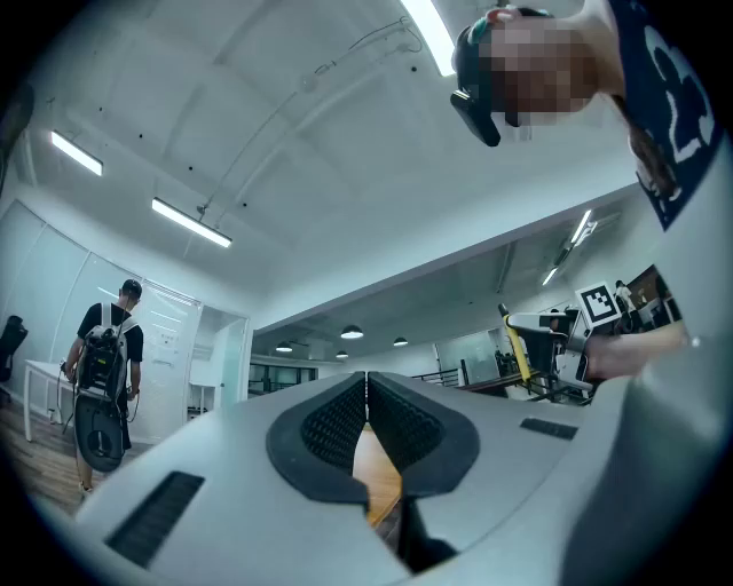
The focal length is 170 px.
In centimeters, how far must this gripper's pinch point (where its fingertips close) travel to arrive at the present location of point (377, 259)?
202.4

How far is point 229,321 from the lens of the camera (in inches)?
120.47

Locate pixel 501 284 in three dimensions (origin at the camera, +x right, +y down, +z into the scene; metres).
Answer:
(4.989, -0.288, 5.470)

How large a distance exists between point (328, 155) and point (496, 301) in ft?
24.743

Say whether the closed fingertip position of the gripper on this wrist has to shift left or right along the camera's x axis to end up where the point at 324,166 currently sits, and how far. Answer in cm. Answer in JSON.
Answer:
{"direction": "left", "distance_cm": 62.9}

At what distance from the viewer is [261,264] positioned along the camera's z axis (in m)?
3.636

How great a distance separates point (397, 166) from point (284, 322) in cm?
317.4

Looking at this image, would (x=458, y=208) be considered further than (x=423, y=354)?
No

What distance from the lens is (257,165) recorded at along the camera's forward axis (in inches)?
77.24

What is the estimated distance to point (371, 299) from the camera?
5.695 m

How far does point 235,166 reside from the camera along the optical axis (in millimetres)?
1868

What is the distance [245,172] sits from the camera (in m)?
1.991

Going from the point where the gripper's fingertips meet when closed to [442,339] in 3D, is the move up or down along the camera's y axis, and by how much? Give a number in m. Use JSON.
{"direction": "down", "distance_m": 1.882}

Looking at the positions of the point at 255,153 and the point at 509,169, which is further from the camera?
the point at 255,153

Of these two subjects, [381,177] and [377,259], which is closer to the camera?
[377,259]

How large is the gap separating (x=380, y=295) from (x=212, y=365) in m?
5.191

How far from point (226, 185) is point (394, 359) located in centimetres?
787.2

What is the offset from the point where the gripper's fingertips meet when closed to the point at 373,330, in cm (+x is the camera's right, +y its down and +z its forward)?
(34.4, 173.6, 787.0)

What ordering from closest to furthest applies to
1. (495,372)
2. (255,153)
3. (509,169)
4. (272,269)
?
(509,169)
(255,153)
(272,269)
(495,372)

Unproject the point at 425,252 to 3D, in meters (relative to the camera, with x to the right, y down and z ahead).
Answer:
(0.628, -0.425, 1.761)

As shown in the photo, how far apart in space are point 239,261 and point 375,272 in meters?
3.114

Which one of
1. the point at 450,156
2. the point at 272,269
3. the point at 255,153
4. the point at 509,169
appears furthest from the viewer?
the point at 272,269

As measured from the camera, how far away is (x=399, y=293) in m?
5.570

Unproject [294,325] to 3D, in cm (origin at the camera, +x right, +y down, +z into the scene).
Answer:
(-298.5, 140.2, 685.3)

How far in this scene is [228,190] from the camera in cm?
214.7

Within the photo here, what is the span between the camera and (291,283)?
2.986 meters

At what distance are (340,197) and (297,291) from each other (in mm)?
1757
